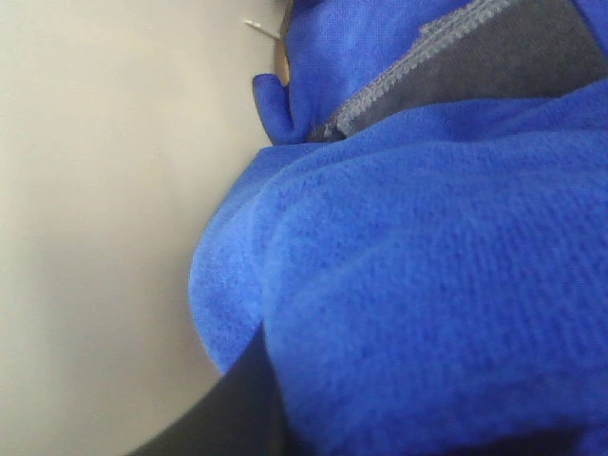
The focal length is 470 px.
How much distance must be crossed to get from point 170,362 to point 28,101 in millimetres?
98

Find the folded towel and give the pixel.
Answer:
(427, 285)

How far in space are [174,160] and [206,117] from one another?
0.034 m

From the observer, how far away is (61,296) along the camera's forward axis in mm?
142

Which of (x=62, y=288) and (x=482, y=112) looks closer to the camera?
(x=62, y=288)

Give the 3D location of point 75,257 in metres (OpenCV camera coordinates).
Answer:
(-0.071, 0.014, 0.149)

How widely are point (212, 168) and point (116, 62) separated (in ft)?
0.190

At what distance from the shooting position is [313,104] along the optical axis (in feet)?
0.785

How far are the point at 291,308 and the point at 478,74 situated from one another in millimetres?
154

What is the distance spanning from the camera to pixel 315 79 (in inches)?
9.38

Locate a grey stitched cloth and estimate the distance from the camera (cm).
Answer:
[494, 57], 19.1 cm

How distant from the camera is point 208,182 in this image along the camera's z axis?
0.688ft

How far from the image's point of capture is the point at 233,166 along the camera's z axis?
0.228 metres

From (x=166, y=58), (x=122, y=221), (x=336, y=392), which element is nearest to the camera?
(x=336, y=392)

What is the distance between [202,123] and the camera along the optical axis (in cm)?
21.7

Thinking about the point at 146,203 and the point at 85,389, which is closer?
the point at 85,389

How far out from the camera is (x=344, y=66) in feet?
0.748

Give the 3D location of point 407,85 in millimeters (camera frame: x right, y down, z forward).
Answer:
(44, -55, 206)

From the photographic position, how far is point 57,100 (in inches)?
6.22
